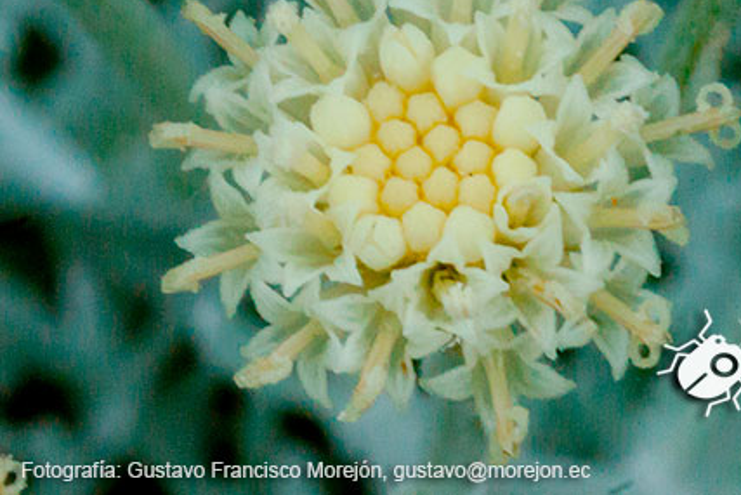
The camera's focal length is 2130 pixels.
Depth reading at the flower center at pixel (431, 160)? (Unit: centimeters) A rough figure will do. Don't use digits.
five centimetres
